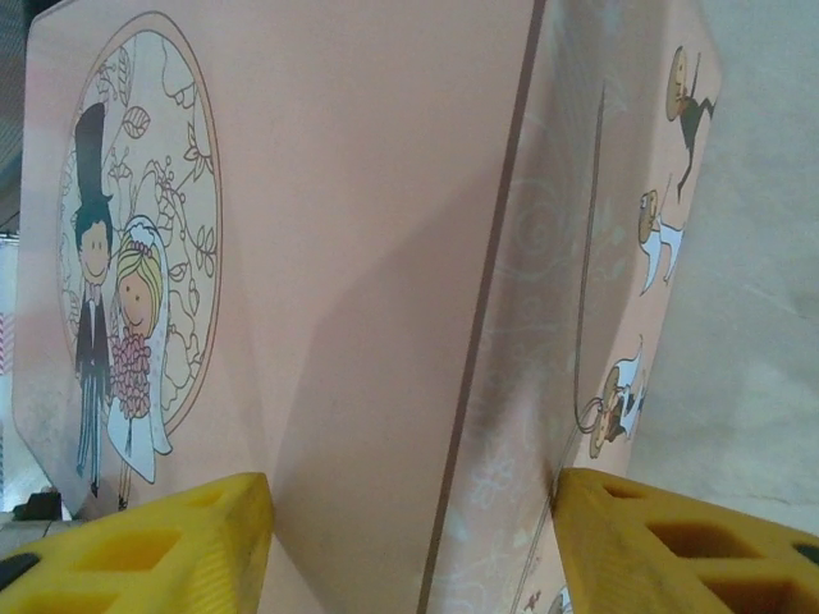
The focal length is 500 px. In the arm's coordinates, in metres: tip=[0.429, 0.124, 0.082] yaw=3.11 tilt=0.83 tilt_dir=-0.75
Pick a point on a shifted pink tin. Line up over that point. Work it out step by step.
Shifted pink tin: at (320, 256)
Spot straight below the gripper: (411, 498)
Offset right in the picture ≈ -0.007 m
Offset up in the picture ≈ 0.044 m
Picture right, in the arm's axes = (cos(yaw), sin(yaw)) = (cos(3.11), sin(3.11)) = (-1.000, 0.032)
Picture up, in the arm's axes = (-sin(yaw), cos(yaw)) = (-0.032, -1.000)
Move = offset right · picture right + offset up · picture up = -0.007 · (-1.000, 0.032) + 0.044 · (-0.032, -1.000) = (0.006, -0.044) m
Target = tip + move = (0.429, 0.124) + (0.006, -0.044) = (0.435, 0.080) m
Length of the move = √(0.006² + (-0.044)²) = 0.044 m
Lined up before moving (within 0.02 m)? 0.044 ≥ 0.02, so no
